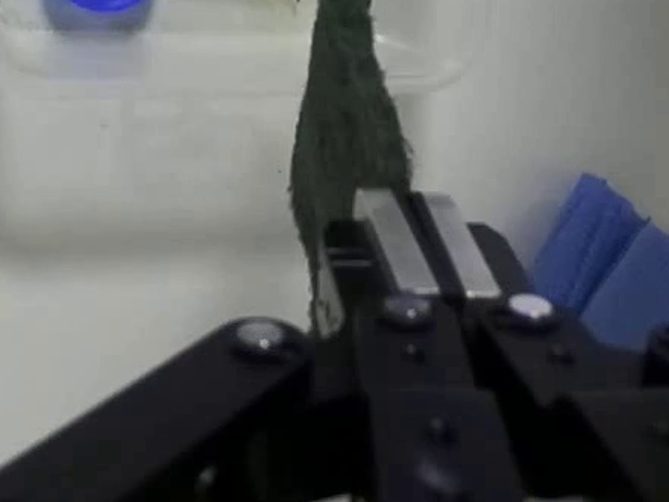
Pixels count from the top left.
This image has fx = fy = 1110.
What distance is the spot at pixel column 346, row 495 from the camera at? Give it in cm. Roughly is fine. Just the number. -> 13
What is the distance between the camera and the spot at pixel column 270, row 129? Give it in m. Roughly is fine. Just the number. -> 0.39
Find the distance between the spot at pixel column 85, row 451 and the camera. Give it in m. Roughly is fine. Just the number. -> 0.10
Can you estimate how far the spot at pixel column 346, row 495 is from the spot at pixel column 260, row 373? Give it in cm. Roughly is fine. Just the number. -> 2
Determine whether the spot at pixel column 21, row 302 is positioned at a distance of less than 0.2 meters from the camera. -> No
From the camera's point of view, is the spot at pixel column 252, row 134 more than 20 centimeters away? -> Yes
